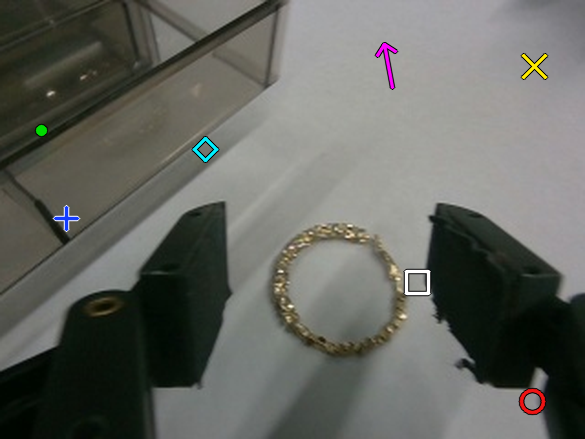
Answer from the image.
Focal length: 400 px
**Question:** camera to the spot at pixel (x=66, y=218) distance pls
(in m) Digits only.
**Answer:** 0.086

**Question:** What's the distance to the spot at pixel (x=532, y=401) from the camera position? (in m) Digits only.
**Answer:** 0.116

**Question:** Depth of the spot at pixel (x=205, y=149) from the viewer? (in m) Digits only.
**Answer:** 0.153

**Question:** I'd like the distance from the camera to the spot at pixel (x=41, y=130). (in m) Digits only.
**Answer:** 0.143

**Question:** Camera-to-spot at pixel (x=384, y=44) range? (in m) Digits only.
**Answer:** 0.202

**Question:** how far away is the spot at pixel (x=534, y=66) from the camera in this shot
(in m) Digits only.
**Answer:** 0.207

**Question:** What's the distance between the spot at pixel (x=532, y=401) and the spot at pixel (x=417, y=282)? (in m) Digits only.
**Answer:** 0.047

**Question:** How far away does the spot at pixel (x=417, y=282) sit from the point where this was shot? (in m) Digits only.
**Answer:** 0.133

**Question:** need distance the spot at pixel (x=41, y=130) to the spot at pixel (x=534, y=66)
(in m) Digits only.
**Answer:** 0.232

